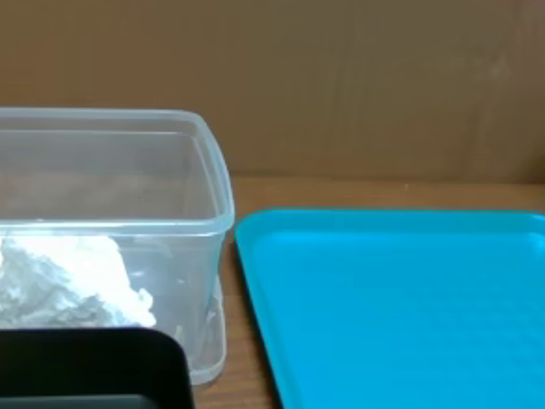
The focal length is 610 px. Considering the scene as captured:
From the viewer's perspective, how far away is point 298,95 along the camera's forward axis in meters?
0.609

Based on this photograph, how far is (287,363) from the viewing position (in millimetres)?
363

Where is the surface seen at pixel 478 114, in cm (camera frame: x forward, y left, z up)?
(65.1, -19.7, 8.7)

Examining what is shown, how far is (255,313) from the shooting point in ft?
1.294

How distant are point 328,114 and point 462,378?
31.7 centimetres

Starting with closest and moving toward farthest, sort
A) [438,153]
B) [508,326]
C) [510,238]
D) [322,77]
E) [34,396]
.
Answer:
[34,396], [508,326], [510,238], [322,77], [438,153]

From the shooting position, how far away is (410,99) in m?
0.631

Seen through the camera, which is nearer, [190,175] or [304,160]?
[190,175]

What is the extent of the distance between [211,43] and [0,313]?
0.354 meters

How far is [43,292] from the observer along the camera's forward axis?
0.297 m

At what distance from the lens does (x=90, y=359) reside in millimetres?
307

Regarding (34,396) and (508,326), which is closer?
(34,396)

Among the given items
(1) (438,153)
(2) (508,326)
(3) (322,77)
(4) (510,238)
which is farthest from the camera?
(1) (438,153)

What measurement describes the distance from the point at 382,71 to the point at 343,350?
0.318 m

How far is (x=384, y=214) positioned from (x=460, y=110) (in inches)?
6.58

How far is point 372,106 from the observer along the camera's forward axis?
0.627 metres

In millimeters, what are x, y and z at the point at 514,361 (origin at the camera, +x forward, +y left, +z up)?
(401, -147, -98)

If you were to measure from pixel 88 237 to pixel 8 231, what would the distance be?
1.52 inches

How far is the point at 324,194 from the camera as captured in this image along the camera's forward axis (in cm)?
61.0

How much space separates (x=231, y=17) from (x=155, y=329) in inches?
13.76

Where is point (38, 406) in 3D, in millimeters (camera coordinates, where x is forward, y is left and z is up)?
(302, 125, -109)

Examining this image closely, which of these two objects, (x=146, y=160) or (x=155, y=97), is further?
(x=155, y=97)

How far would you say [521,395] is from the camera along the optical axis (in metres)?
0.372
